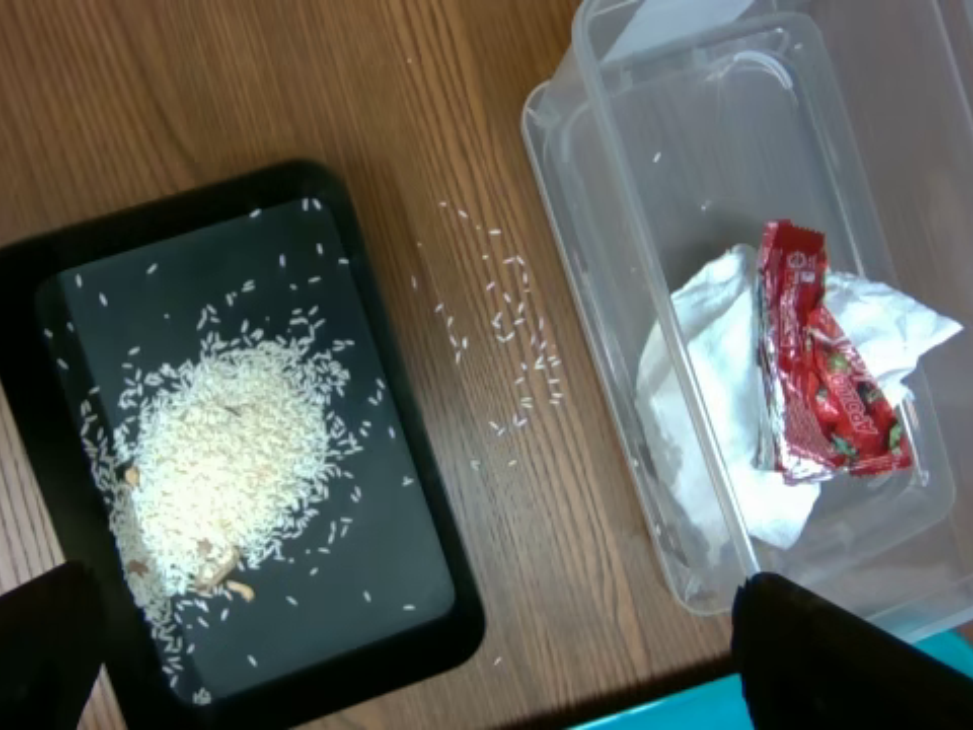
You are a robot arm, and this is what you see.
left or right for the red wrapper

The red wrapper? right.

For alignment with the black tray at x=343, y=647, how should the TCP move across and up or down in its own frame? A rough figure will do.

Go 0.05 m to the left and 0.23 m down.

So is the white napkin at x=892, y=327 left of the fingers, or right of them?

My answer: right.

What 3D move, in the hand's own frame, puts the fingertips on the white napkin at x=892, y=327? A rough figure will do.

The fingertips will meet the white napkin at x=892, y=327 after a gripper-frame move of 0.25 m to the right, 0.06 m down and 0.25 m forward.

